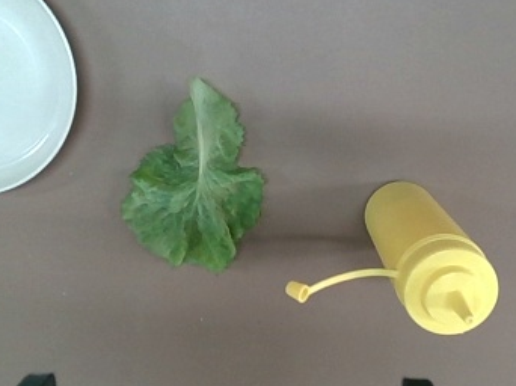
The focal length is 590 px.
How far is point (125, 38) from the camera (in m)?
0.490
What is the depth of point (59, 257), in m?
0.542
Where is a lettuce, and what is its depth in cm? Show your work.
Pixel: (190, 204)
Edges: (158, 253), (241, 126)
Size in pixels = √((241 - 158)² + (253 - 126)²) = 152 px
Actual size ≈ 13.8 cm
Depth = focal length × actual size / size in pixels = 590 × 13.8 / 152 = 53.6 cm
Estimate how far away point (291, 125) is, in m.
0.510
